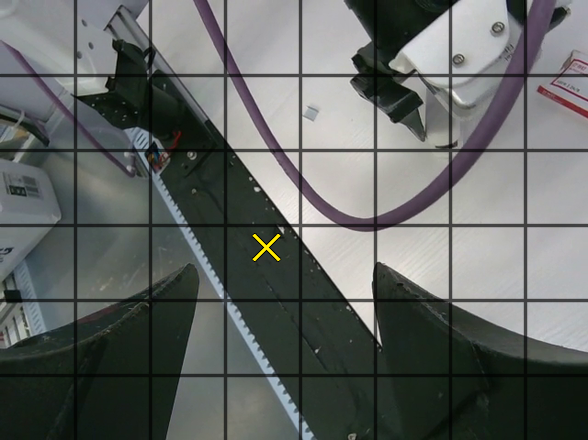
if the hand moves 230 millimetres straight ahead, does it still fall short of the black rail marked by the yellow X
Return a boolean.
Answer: false
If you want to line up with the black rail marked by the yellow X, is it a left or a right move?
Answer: left
